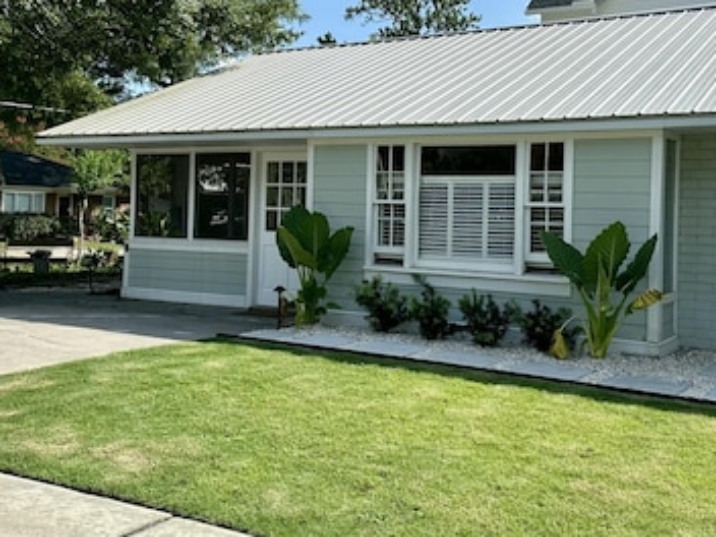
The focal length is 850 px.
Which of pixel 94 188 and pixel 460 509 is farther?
pixel 94 188

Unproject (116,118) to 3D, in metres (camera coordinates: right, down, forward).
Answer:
(-4.04, -2.51, 14.06)

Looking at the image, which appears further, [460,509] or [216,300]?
[216,300]

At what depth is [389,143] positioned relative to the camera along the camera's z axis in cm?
1076

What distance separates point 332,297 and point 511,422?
5.11 meters

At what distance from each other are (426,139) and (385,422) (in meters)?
4.76

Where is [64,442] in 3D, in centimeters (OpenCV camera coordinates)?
(-201, 118, 590)

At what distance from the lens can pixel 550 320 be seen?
943 centimetres

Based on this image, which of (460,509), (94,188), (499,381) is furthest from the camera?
(94,188)

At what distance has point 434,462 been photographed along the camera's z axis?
550 cm

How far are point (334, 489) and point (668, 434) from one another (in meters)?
2.70

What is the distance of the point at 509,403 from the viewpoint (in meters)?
7.15

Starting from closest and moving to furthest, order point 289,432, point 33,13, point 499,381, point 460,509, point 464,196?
point 460,509 < point 289,432 < point 499,381 < point 464,196 < point 33,13

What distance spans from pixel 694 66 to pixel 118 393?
7318mm

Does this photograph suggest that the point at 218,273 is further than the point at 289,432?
Yes

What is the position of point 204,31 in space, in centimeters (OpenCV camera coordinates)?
(-344, -530, 1864)

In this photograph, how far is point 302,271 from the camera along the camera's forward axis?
439 inches

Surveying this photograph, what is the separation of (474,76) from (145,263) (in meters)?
6.42

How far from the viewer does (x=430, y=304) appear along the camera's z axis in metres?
10.2

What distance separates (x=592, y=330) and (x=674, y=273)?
1507 mm

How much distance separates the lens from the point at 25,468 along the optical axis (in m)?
5.38

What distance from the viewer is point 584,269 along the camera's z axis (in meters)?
8.78

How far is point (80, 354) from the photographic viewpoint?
915cm
